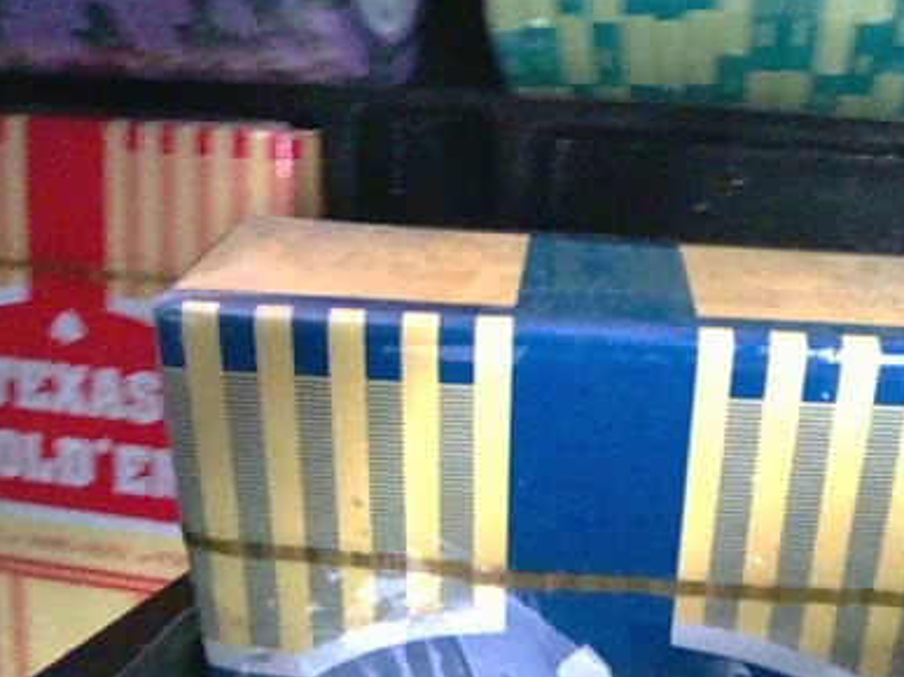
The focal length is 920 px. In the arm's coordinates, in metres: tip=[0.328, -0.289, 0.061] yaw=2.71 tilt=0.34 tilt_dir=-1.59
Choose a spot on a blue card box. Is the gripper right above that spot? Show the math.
Blue card box: at (617, 458)
Spot straight below the gripper: (591, 604)
Offset right in the image ≈ 0.006 m
Offset up in the image ≈ 0.025 m
Image right, in the arm's axes = (cos(yaw), sin(yaw)) = (cos(2.71), sin(2.71)) = (-0.908, 0.418)
Image up, in the arm's axes = (-sin(yaw), cos(yaw)) = (-0.418, -0.908)
Move = offset right × image right + offset up × image up = 0.006 × (-0.908, 0.418) + 0.025 × (-0.418, -0.908) = (-0.016, -0.020) m
Goal = tip + move = (0.328, -0.289) + (-0.016, -0.020) = (0.312, -0.309) m
Distance to move = √((-0.016)² + (-0.020)²) = 0.026 m
Lined up (within 0.02 m)? 0.026 ≥ 0.02, so no
